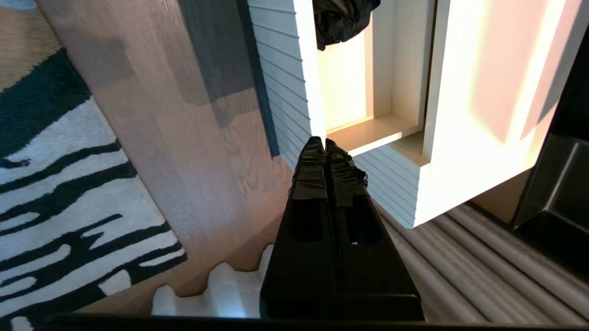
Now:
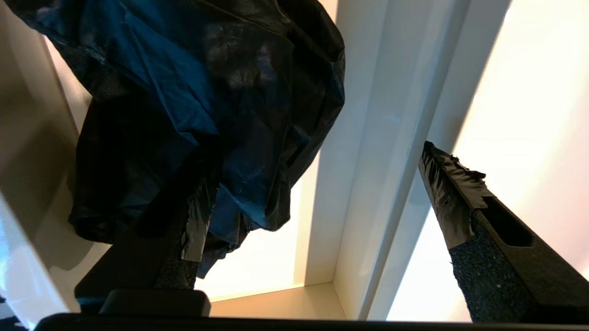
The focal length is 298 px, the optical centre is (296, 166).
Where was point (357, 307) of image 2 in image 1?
[415, 103]
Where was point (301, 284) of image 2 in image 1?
[371, 117]
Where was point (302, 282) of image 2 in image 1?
[372, 115]
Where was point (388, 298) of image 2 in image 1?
[441, 41]
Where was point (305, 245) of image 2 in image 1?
[369, 80]
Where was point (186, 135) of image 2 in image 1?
out of view
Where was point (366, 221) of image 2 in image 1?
[409, 34]
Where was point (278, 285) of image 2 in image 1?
[355, 119]
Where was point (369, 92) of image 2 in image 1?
out of view
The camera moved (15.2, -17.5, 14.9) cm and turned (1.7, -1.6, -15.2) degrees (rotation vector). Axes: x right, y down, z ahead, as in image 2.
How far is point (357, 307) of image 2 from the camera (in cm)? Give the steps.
Match in image 1: (415, 103)
Lens distortion: small
With the camera's turn undone = (415, 103) rotated by (-1.7, 1.6, 15.2) degrees = (436, 146)
Disparity in y = 146 − 307 = -161 px
Pixels from centre = 146 − 166 = -20 px
Depth = (focal length × move down − pixels from centre × move ahead) ÷ disparity = (298 × (-17.5) − (-20) × 14.9) ÷ (-161) = (-5215 − (-298)) ÷ (-161) = -4917 ÷ (-161) = 30.5 cm
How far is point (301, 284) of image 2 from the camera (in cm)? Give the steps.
Match in image 1: (371, 117)
Lens distortion: small
With the camera's turn undone = (371, 117) rotated by (-1.7, 1.6, 15.2) degrees = (389, 148)
Disparity in y = 148 − 284 = -136 px
Pixels from centre = 148 − 166 = -18 px
Depth = (focal length × move down − pixels from centre × move ahead) ÷ disparity = (298 × (-17.5) − (-18) × 14.9) ÷ (-136) = (-5215 − (-268.2)) ÷ (-136) = -4946.8 ÷ (-136) = 36.4 cm
